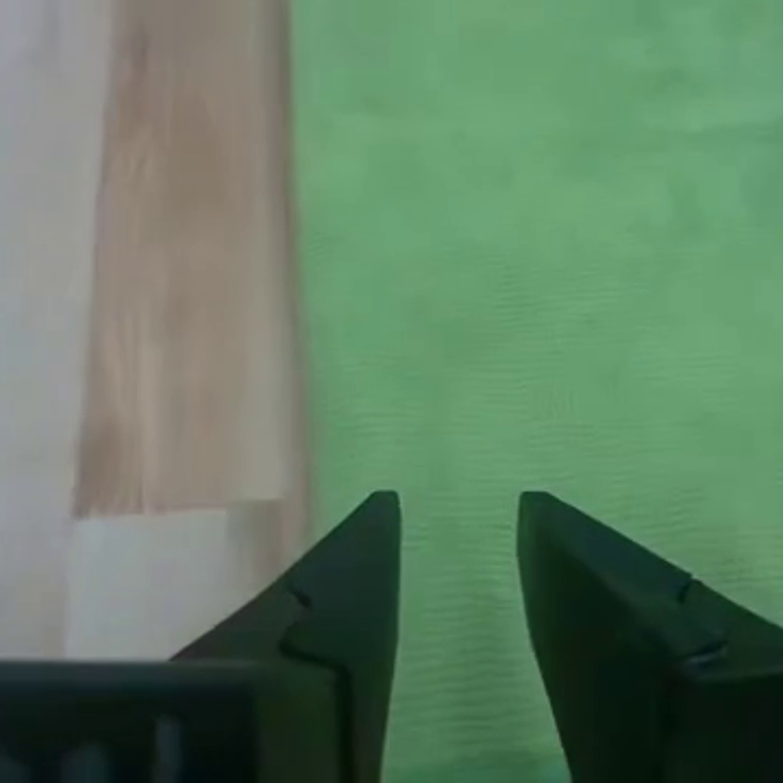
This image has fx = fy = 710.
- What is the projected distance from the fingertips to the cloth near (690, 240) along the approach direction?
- around 82 millimetres
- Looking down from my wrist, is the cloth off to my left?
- no
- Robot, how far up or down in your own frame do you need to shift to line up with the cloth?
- up by 30 millimetres
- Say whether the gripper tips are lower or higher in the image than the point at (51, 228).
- lower
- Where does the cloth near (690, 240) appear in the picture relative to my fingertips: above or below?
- above
